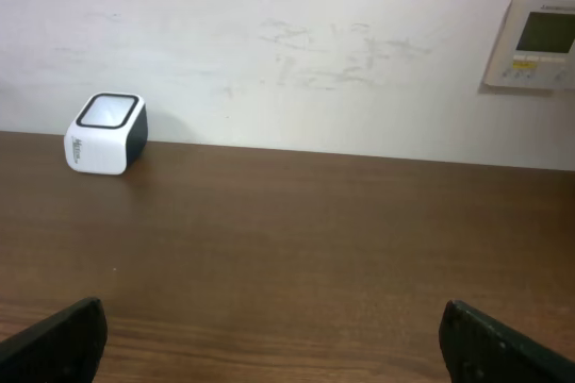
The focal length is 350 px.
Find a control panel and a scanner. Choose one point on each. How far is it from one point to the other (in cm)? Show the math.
Control panel: pixel (551, 43), depth ≈ 53.3 cm
Scanner: pixel (104, 134), depth ≈ 48.9 cm
Gap across the image ≈ 68.8 cm
Depth gap = 53.3 − 48.9 = 4.4 cm
Total distance = √(gap across the image² + depth gap²) = √(68.8² + 4.4²) = 68.9 cm
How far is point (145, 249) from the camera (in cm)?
37.3
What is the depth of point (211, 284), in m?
0.34
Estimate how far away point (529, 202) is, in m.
0.52
